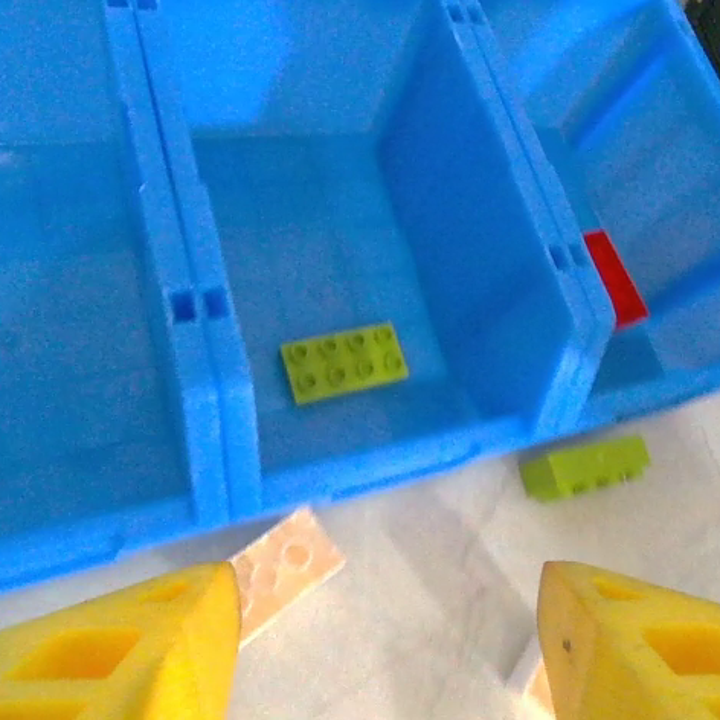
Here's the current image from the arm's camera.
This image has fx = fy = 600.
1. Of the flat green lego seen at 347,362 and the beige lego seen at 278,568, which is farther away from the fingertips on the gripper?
flat green lego
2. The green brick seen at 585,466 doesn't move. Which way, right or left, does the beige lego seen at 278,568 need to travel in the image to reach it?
right
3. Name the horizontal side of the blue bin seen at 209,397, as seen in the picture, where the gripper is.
right
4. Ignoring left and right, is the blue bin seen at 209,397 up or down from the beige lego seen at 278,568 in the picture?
up
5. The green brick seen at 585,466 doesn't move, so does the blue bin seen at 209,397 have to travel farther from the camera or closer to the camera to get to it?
farther
